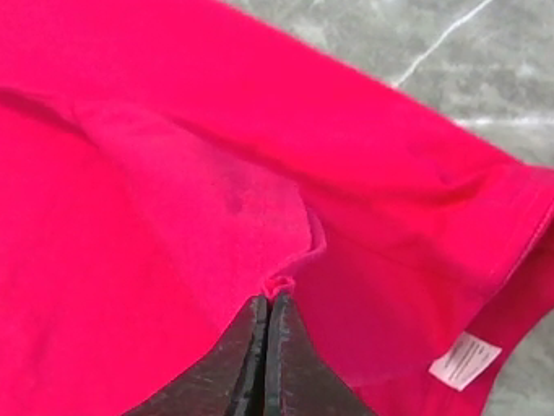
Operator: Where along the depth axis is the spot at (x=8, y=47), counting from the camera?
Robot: 359 mm
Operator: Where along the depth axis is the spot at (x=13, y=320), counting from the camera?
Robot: 330 mm
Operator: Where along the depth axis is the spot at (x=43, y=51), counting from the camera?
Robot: 356 mm
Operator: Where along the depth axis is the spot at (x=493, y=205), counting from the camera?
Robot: 299 mm
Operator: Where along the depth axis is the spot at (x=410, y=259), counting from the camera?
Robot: 309 mm
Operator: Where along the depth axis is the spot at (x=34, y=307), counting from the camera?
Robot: 330 mm
